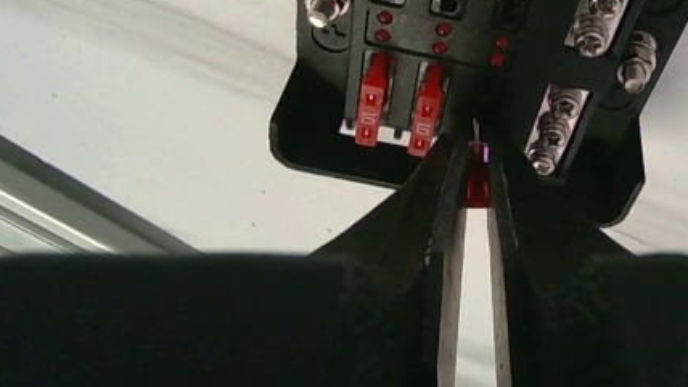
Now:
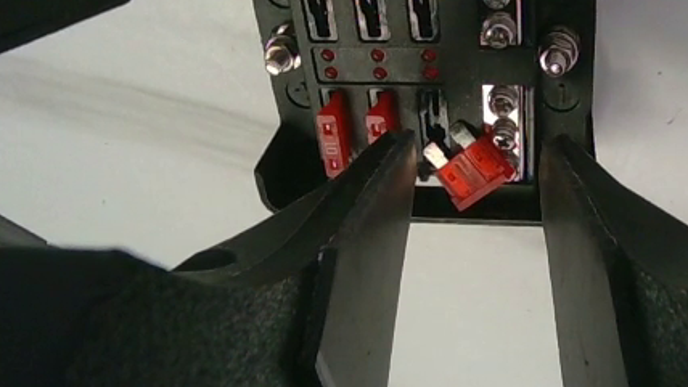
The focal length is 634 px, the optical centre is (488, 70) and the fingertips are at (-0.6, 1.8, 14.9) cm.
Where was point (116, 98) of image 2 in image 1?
out of view
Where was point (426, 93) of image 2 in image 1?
[485, 78]
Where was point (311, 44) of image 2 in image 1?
[369, 3]
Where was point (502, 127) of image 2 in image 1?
[554, 125]
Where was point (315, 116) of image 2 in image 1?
[355, 78]
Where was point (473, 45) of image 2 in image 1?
[554, 43]
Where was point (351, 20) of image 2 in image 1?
out of view
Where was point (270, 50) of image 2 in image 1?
out of view
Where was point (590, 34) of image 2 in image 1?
[671, 46]
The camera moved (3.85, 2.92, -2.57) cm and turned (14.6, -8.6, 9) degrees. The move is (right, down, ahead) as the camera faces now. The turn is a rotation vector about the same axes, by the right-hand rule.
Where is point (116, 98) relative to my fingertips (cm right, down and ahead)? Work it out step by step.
Match in image 1: out of view, so can't triangulate
Estimated depth ~ 20.6 cm
Right of the camera = (x - centre x) * depth / focal length = (116 - 488) * 20.6 / 634 = -12.1 cm
Down from the camera = (y - centre y) * depth / focal length = (98 - 70) * 20.6 / 634 = 0.9 cm
From the fingertips = (right, down, depth) - fingertips = (-12.1, 0.9, 20.6) - (-0.6, 1.8, 14.9) = (-11.5, -0.9, 5.7) cm
If I closed now, would that point be between the fingertips? no
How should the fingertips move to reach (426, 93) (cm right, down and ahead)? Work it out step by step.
Match in image 1: (485, 78)
Lens distortion: small
Without the rotation = (485, 78) rotated by (-14.6, 8.6, -9) degrees = (597, 237)
Disparity in x = 597 - 426 = 171 px
Pixels from centre = 597 - 488 = 109 px
Depth = (focal length * move right - pixels from centre * move ahead) / disparity = (634 * 3.85 - 109 * (-2.57)) / 171 = (2440.9 - (-280.13)) / 171 = 2721.03 / 171 = 15.9 cm
Right of the camera = (x - centre x) * depth / focal length = (426 - 488) * 15.9 / 634 = -1.6 cm
Down from the camera = (y - centre y) * depth / focal length = (93 - 70) * 15.9 / 634 = 0.6 cm
From the fingertips = (right, down, depth) - fingertips = (-1.6, 0.6, 15.9) - (-0.6, 1.8, 14.9) = (-1.0, -1.2, 1.0) cm
If I closed now, would that point be between the fingertips? no
